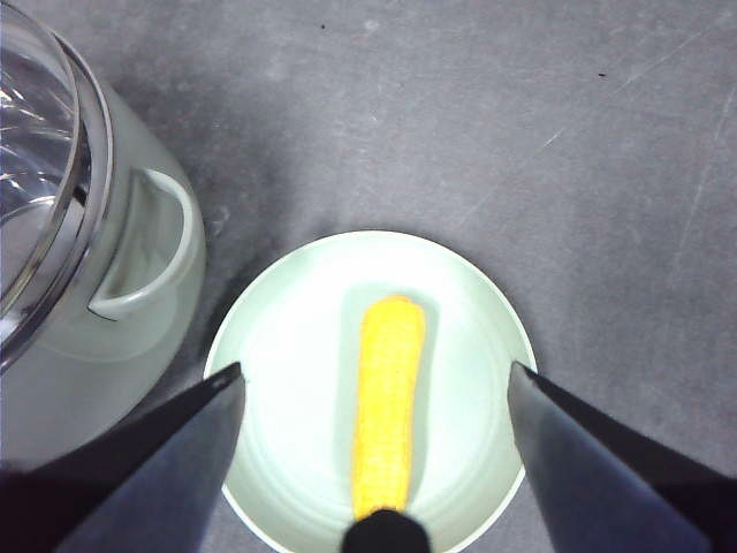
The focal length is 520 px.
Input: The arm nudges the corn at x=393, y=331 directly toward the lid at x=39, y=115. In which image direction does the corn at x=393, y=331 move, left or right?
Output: left
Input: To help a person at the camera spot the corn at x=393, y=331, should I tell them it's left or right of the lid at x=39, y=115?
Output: right
